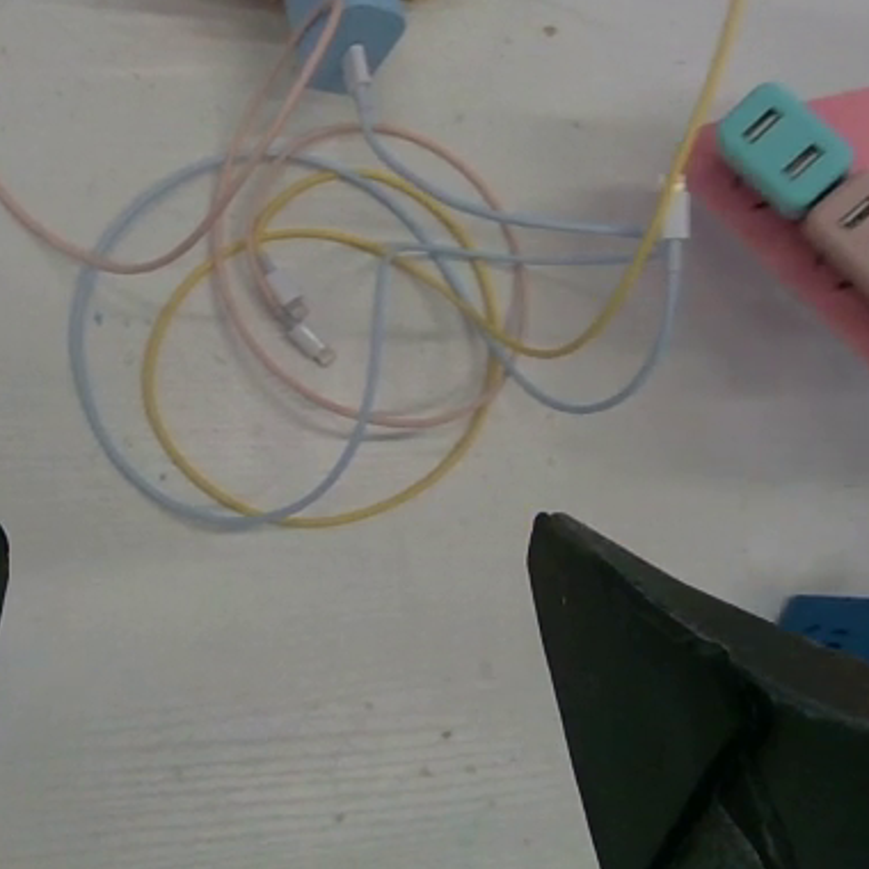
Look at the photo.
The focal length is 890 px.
> Which way should the camera turn, right or left, for the teal plug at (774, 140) to leave the frame before whatever is at the centre of the current view does? Answer in JSON.
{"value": "left"}
> To set a sponge in the opposite half of the image from the teal plug, should the robot put it in the right or left half? Answer in JSON.
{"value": "left"}
